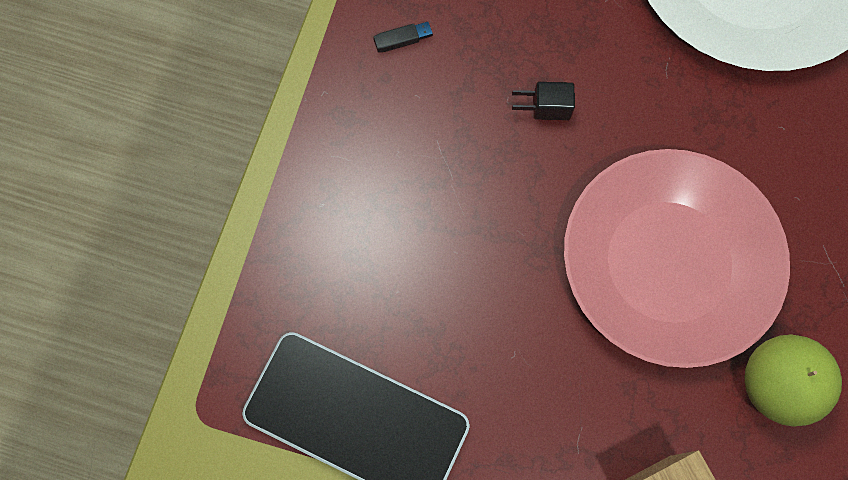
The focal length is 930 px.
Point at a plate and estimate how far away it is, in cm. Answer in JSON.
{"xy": [677, 258], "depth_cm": 71.9}
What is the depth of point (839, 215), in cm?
73.4
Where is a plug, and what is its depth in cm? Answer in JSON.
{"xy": [550, 100], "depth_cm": 73.0}
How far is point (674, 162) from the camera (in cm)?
72.4
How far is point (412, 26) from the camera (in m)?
0.77
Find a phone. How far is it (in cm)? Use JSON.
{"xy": [353, 415], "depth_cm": 68.0}
